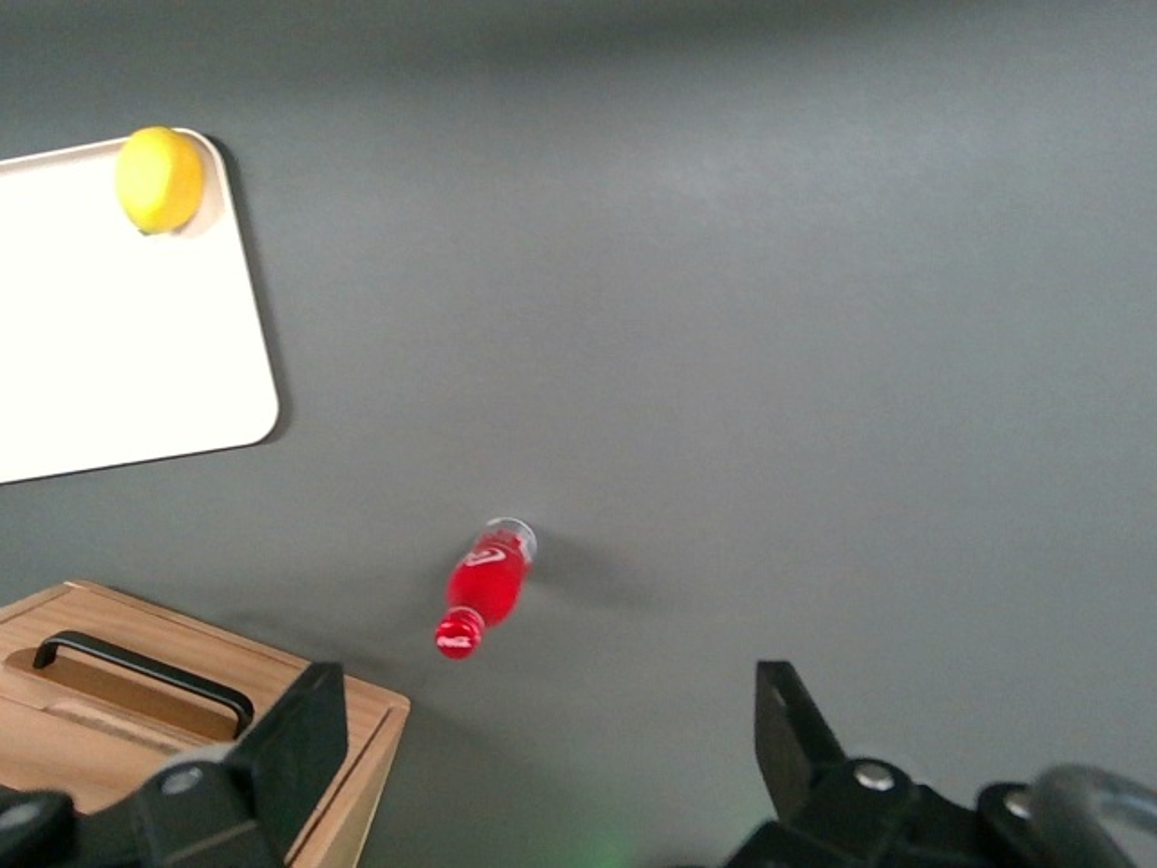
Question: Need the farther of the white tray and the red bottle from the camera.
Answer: the white tray

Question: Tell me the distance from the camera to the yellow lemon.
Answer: 55.3 centimetres

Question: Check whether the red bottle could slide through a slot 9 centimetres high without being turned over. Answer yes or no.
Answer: no

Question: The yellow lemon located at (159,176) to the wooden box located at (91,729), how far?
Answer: 42.0 centimetres

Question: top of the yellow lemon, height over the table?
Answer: 4.3 centimetres

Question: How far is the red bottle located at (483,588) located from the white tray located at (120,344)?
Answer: 40.1 centimetres

